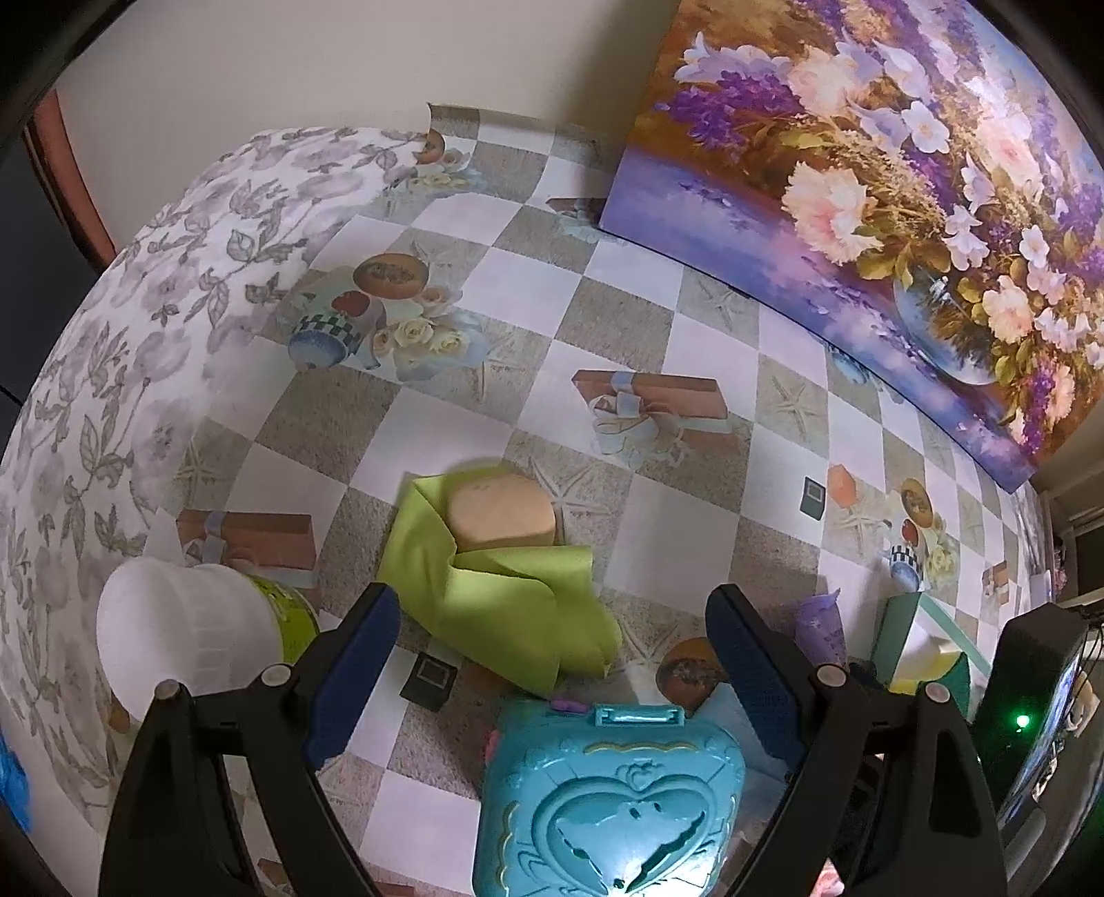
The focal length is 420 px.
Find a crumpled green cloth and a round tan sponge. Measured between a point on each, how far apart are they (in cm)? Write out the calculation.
Crumpled green cloth: at (484, 587), depth: about 15.1 cm
Round tan sponge: at (501, 515), depth: about 18.3 cm
Gap across the image: about 2.4 cm
Depth gap = 18.3 - 15.1 = 3.2 cm
Total distance = sqrt(gap across the image^2 + depth gap^2) = sqrt(2.4^2 + 3.2^2) = 4.0 cm
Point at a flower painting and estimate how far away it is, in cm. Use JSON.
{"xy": [863, 208], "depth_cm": 19.1}
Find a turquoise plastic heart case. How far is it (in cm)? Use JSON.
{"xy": [615, 801], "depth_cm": 8.9}
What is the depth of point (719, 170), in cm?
21.5
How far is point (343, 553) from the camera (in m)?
0.182
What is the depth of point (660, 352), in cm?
24.7
